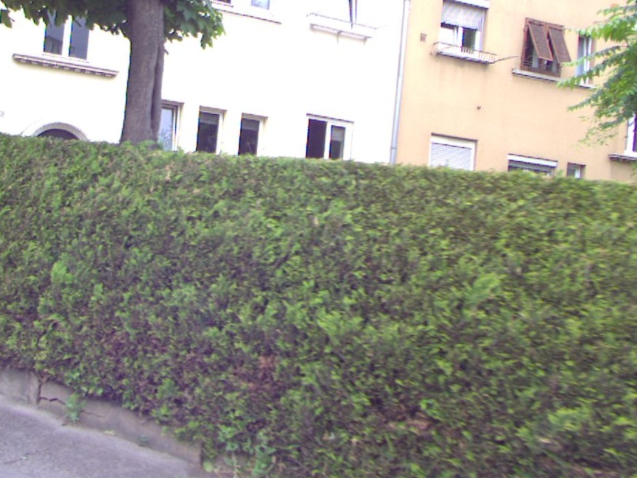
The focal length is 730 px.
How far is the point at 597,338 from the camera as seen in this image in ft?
9.74

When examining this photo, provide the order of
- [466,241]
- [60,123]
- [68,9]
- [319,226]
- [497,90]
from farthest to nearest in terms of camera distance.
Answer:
[497,90] > [60,123] > [68,9] > [319,226] > [466,241]

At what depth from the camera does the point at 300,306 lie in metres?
3.45

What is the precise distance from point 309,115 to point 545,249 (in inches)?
449

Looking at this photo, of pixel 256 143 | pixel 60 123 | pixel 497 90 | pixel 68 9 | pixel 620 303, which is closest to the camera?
pixel 620 303

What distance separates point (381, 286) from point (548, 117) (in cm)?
1497

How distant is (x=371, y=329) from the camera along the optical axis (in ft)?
10.9

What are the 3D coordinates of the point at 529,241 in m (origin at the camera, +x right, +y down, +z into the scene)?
(0.84, 0.01, 3.11)

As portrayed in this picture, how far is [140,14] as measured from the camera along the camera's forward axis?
165 inches

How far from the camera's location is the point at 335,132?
14.6 m

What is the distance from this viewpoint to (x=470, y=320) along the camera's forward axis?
10.3ft

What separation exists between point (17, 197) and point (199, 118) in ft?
29.9

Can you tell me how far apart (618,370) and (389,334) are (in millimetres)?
869

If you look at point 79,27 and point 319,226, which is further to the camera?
point 79,27

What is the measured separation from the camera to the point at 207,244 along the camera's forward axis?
3622mm

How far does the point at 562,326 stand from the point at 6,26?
3.47 metres

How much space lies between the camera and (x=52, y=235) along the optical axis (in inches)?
159

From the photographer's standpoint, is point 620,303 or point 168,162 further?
point 168,162

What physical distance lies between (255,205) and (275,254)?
274 millimetres

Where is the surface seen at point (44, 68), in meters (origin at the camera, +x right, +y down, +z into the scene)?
(-4.48, -2.69, 11.34)

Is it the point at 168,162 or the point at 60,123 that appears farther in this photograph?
the point at 60,123

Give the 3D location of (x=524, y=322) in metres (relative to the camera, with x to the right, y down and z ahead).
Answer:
(0.82, 0.32, 3.10)

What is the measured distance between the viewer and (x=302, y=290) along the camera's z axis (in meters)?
3.43
